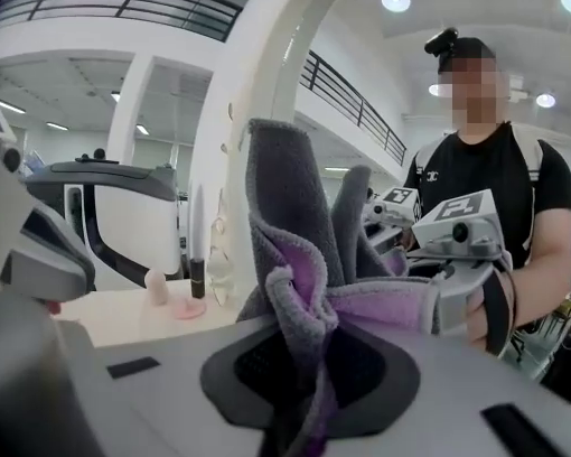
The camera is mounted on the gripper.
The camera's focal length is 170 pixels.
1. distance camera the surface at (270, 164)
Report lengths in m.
0.099
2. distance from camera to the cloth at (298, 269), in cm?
9.6
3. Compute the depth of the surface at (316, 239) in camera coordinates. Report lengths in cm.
9.9
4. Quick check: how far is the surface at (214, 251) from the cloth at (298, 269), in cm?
16.0
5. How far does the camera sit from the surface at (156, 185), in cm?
53.8
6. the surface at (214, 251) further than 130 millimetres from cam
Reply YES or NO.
YES
